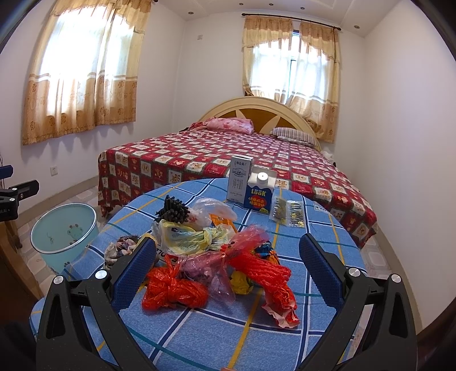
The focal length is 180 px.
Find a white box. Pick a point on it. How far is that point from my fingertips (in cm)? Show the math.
Where the fingertips would meet: pixel (226, 235), depth ≈ 12.9 cm
White box: pixel (241, 164), depth ≈ 47.2 cm
Ahead = object depth - fingertip depth = 47.2 - 12.9 = 34.3 cm
Right of the fingertips ≈ 4.2 cm
Down from the fingertips ≈ -9.8 cm
Straight-line distance = √(ahead² + right² + down²) = √(34.3² + 4.2² + (-9.8)²) = 35.9 cm
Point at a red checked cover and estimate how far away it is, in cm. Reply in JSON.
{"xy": [133, 169], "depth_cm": 93.3}
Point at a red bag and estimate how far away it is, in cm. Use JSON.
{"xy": [167, 290], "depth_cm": 18.8}
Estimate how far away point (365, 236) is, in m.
0.618
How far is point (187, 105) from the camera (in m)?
2.776
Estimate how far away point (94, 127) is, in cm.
143.9
